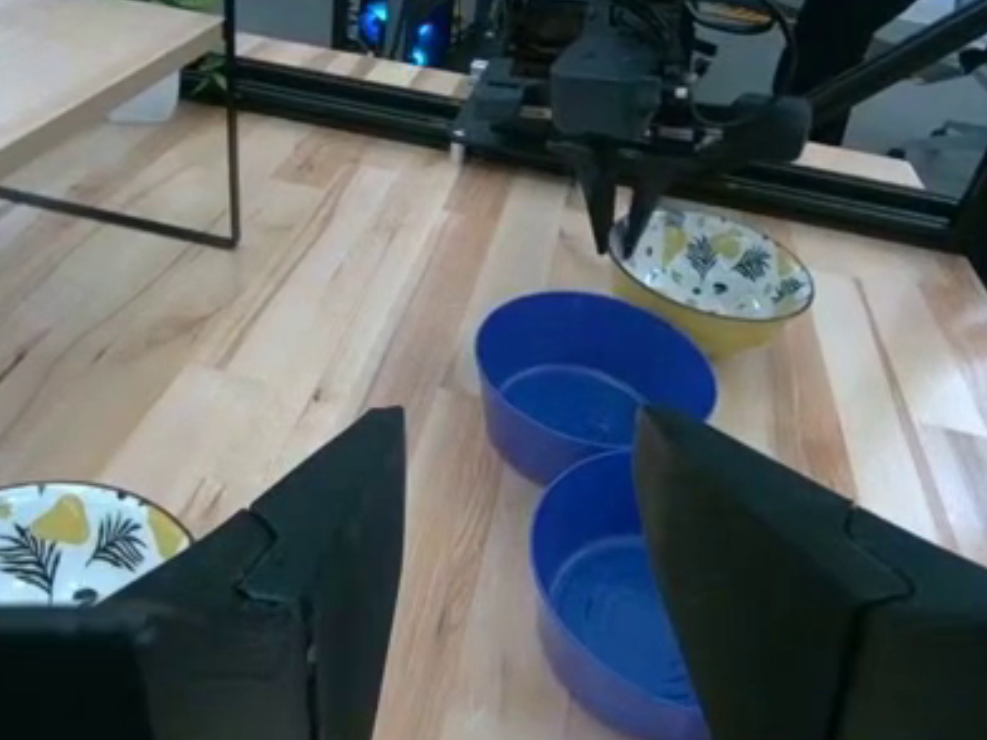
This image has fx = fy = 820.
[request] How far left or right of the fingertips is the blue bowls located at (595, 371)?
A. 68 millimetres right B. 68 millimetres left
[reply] A
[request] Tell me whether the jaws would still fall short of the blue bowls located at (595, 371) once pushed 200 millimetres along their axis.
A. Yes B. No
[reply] A
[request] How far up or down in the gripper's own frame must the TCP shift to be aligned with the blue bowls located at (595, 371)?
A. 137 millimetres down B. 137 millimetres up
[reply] A
